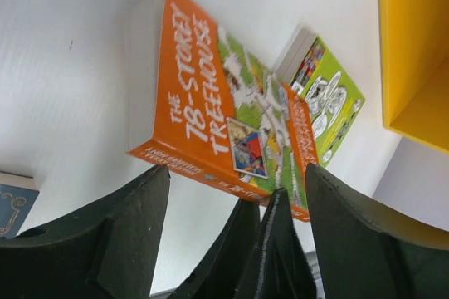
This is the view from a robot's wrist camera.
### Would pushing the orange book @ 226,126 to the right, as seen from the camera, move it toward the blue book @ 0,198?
no

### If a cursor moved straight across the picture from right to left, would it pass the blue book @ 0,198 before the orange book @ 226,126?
no

